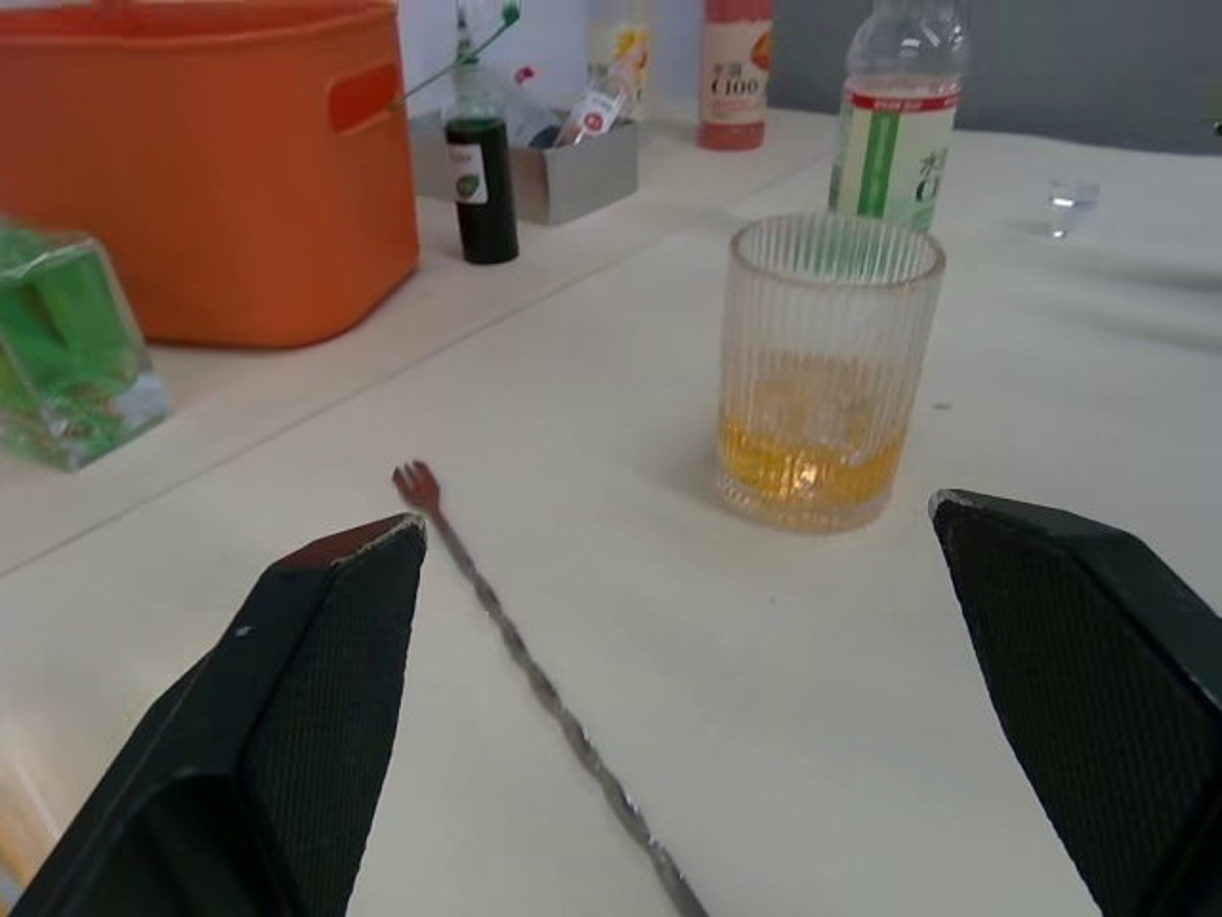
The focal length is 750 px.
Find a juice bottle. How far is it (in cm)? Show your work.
Pixel: (736, 48)
Opposite edges: (700, 73), (769, 76)
Span in pixels = sqrt((769 - 700)**2 + (76 - 73)**2) = 69 px
Real span ~ 6.2 cm
Depth = focal length * real span / span in pixels = 750 * 6.2 / 69 = 67.4 cm
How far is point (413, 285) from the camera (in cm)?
46.3
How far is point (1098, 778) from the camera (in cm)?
6.9
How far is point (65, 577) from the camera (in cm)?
26.2
